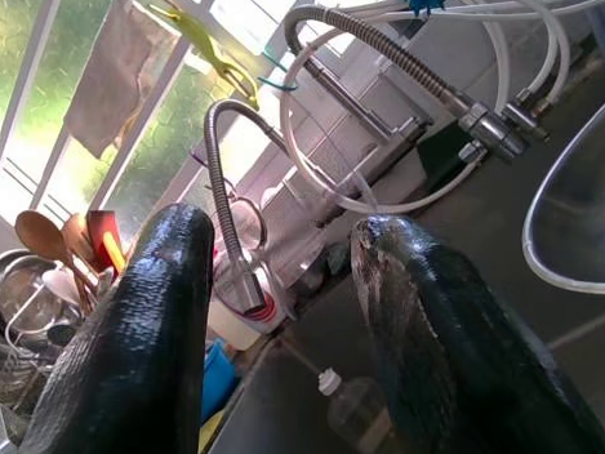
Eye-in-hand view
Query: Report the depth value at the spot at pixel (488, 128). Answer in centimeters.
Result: 40.0
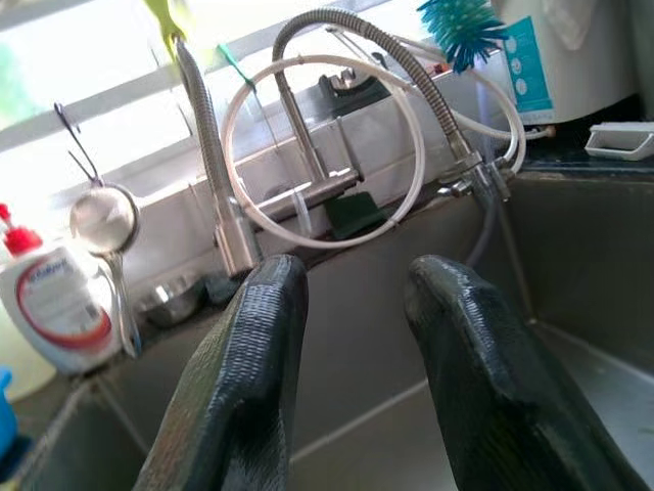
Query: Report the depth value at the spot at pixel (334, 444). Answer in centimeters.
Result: 51.7
